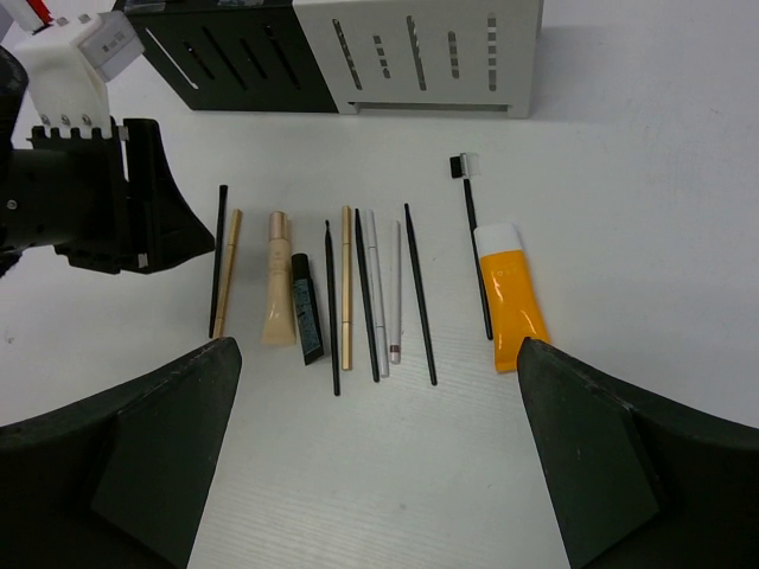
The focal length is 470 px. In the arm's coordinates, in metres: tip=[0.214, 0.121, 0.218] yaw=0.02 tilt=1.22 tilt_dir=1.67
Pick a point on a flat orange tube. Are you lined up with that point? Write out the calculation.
Flat orange tube: pixel (512, 302)
Going straight down, the gripper lands at: (448, 411)
Offset right in the image ≈ 0.056 m
Offset up in the image ≈ 0.078 m
Image right, in the arm's axes = (cos(yaw), sin(yaw)) = (cos(0.02), sin(0.02)) = (1.000, 0.020)
Image up, in the arm's axes = (-sin(yaw), cos(yaw)) = (-0.020, 1.000)
Move = offset right * image right + offset up * image up = 0.056 * (1.000, 0.020) + 0.078 * (-0.020, 1.000) = (0.054, 0.079) m
New position = tip + move = (0.214, 0.121) + (0.054, 0.079) = (0.268, 0.200) m
Length of the move = sqrt(0.054^2 + 0.079^2) = 0.096 m
Lined up (within 0.02 m)? 0.096 >= 0.02, so no
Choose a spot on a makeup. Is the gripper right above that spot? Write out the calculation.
Makeup: pixel (333, 298)
Going straight down, the gripper lands at: (448, 411)
Offset right in the image ≈ -0.093 m
Offset up in the image ≈ 0.099 m
Image right, in the arm's axes = (cos(yaw), sin(yaw)) = (cos(0.02), sin(0.02)) = (1.000, 0.020)
Image up, in the arm's axes = (-sin(yaw), cos(yaw)) = (-0.020, 1.000)
Move = offset right * image right + offset up * image up = -0.093 * (1.000, 0.020) + 0.099 * (-0.020, 1.000) = (-0.095, 0.097) m
New position = tip + move = (0.214, 0.121) + (-0.095, 0.097) = (0.119, 0.218) m
Length of the move = sqrt((-0.095)^2 + 0.097^2) = 0.136 m
Lined up (within 0.02 m)? 0.136 >= 0.02, so no
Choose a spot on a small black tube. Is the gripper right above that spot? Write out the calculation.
Small black tube: pixel (306, 313)
Going straight down, the gripper lands at: (448, 411)
Offset right in the image ≈ -0.111 m
Offset up in the image ≈ 0.081 m
Image right, in the arm's axes = (cos(yaw), sin(yaw)) = (cos(0.02), sin(0.02)) = (1.000, 0.020)
Image up, in the arm's axes = (-sin(yaw), cos(yaw)) = (-0.020, 1.000)
Move = offset right * image right + offset up * image up = -0.111 * (1.000, 0.020) + 0.081 * (-0.020, 1.000) = (-0.113, 0.079) m
New position = tip + move = (0.214, 0.121) + (-0.113, 0.079) = (0.101, 0.200) m
Length of the move = sqrt((-0.113)^2 + 0.079^2) = 0.138 m
Lined up (within 0.02 m)? 0.138 >= 0.02, so no
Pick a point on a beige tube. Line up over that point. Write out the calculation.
Beige tube: pixel (279, 286)
Going straight down, the gripper lands at: (448, 411)
Offset right in the image ≈ -0.139 m
Offset up in the image ≈ 0.109 m
Image right, in the arm's axes = (cos(yaw), sin(yaw)) = (cos(0.02), sin(0.02)) = (1.000, 0.020)
Image up, in the arm's axes = (-sin(yaw), cos(yaw)) = (-0.020, 1.000)
Move = offset right * image right + offset up * image up = -0.139 * (1.000, 0.020) + 0.109 * (-0.020, 1.000) = (-0.141, 0.106) m
New position = tip + move = (0.214, 0.121) + (-0.141, 0.106) = (0.073, 0.227) m
Length of the move = sqrt((-0.141)^2 + 0.106^2) = 0.176 m
Lined up already (within 0.02 m)? 0.176 >= 0.02, so no
